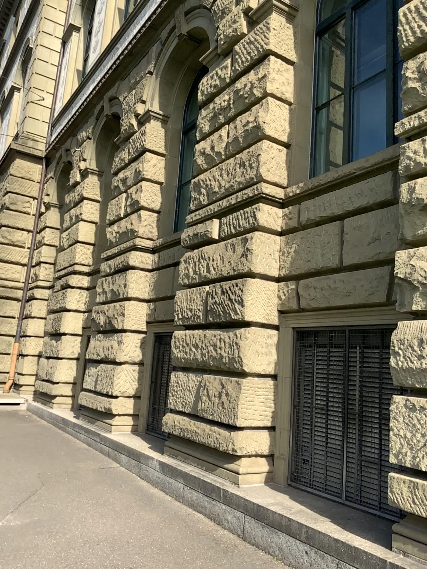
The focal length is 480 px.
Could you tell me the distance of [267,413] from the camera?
183 inches

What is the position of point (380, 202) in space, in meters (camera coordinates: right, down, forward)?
(1.44, -0.65, 4.10)

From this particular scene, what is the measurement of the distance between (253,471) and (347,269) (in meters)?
2.11

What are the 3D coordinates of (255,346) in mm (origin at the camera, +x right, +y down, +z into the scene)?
(429, 681, 4758)

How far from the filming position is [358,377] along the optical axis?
4270 millimetres

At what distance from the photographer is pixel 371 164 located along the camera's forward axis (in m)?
4.24

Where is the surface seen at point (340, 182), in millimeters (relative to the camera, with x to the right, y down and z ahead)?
(1210, -912, 4535)

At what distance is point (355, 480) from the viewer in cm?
410

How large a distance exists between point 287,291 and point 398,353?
1779 mm

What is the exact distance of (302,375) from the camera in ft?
15.8

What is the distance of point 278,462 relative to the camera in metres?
4.73

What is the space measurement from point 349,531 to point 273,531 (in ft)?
2.21

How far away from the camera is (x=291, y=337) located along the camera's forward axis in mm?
4902

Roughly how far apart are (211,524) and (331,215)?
3038mm

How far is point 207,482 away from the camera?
186 inches

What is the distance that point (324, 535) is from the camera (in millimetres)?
3393
